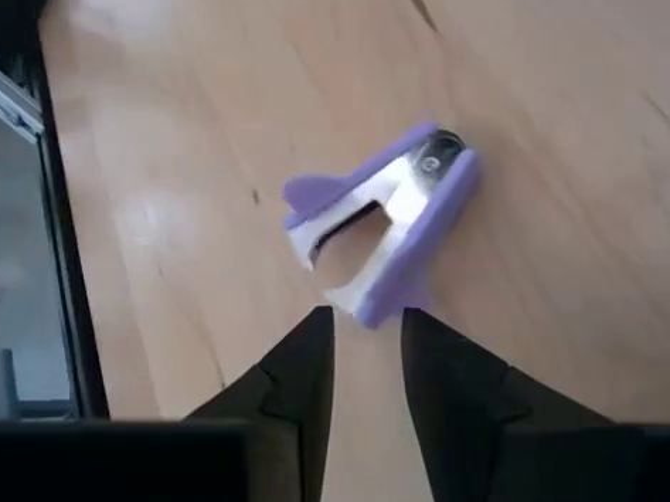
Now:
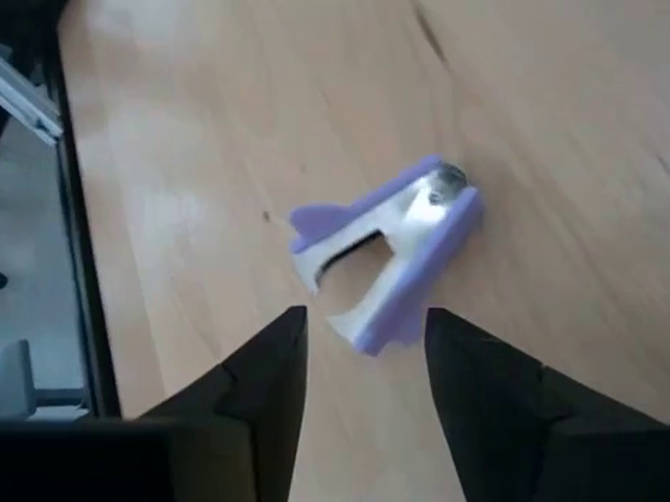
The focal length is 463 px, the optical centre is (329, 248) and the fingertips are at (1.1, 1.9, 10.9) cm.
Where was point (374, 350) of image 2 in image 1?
[374, 323]
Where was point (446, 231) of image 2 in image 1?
[445, 197]
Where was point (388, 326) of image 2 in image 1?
[389, 298]
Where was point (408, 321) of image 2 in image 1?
[409, 292]
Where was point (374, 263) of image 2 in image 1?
[370, 234]
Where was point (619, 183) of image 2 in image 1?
[619, 142]
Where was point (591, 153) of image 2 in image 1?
[589, 113]
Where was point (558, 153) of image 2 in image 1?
[556, 114]
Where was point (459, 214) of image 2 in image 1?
[457, 179]
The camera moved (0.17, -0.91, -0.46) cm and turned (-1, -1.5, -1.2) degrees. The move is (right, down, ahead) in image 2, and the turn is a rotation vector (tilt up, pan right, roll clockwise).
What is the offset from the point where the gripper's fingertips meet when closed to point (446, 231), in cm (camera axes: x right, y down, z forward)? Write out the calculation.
In image 1: (445, 197)
Lens distortion: small
Corrected for the turn = (445, 197) rotated by (1, 1.5, 1.2) degrees = (459, 191)
Shift in y = 191 - 231 = -40 px
Pixels from centre = 191 - 248 = -57 px
Depth = (focal length * move down - pixels from centre * move ahead) / shift = (463 * (-0.91) - (-57) * (-0.46)) / (-40) = (-421.33 - 26.22) / (-40) = -447.55 / (-40) = 11.2 cm
Right of the camera = (x - centre x) * depth / focal length = (446 - 329) * 11.2 / 463 = 2.8 cm
Down from the camera = (y - centre y) * depth / focal length = (231 - 248) * 11.2 / 463 = -0.4 cm
Offset = (right, down, depth) - fingertips = (2.8, -0.4, 11.2) - (1.1, 1.9, 10.9) = (1.7, -2.3, 0.3) cm
Would closing now pinch that exact spot? no
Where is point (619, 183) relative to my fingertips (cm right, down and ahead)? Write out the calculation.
In image 1: (619, 142)
Lens distortion: small
Corrected for the turn = (619, 142) rotated by (1, 1.5, 1.2) degrees = (640, 138)
Shift in y = 138 - 183 = -45 px
Pixels from centre = 138 - 248 = -110 px
Depth = (focal length * move down - pixels from centre * move ahead) / shift = (463 * (-0.91) - (-110) * (-0.46)) / (-45) = (-421.33 - 50.6) / (-45) = -471.93 / (-45) = 10.5 cm
Right of the camera = (x - centre x) * depth / focal length = (619 - 329) * 10.5 / 463 = 6.6 cm
Down from the camera = (y - centre y) * depth / focal length = (183 - 248) * 10.5 / 463 = -1.5 cm
Offset = (right, down, depth) - fingertips = (6.6, -1.5, 10.5) - (1.1, 1.9, 10.9) = (5.5, -3.4, -0.4) cm
Would closing now pinch that exact spot? no
